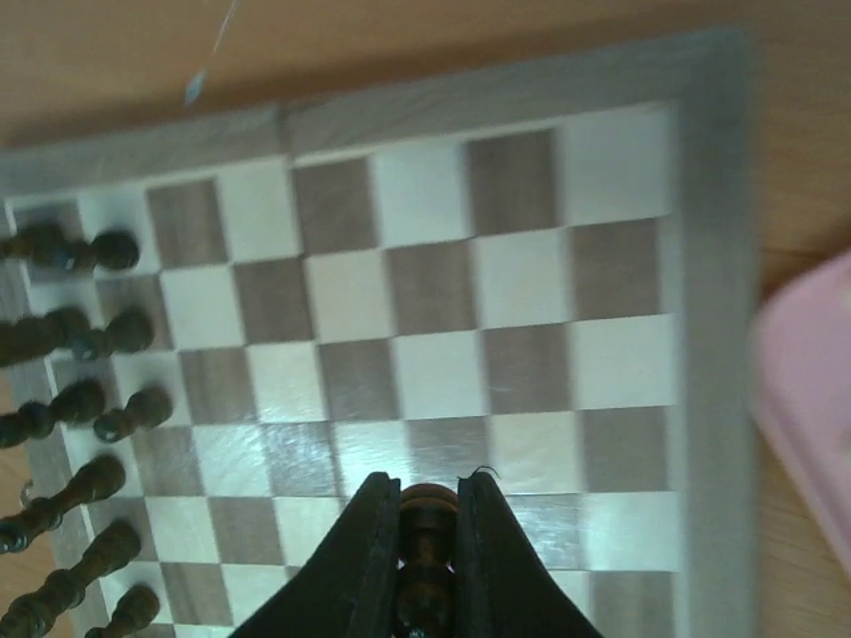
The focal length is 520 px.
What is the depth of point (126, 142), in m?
0.18
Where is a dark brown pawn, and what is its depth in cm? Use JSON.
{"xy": [137, 608], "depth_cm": 21.8}
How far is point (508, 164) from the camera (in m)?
0.16
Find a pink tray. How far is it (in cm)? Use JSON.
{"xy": [805, 324], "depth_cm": 17.6}
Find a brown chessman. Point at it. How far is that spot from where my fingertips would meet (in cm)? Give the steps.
Where the fingertips would meet: pixel (431, 502), depth ≈ 9.5 cm
Brown chessman: pixel (31, 617), depth ≈ 17.7 cm
Ahead = object depth - fingertip depth = 17.7 - 9.5 = 8.2 cm
Right of the fingertips ≈ -13.6 cm
Down from the fingertips ≈ 6.8 cm
Total distance = √(ahead² + right² + down²) = √(8.2² + (-13.6)² + 6.8²) = 17.3 cm
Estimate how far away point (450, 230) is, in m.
0.17
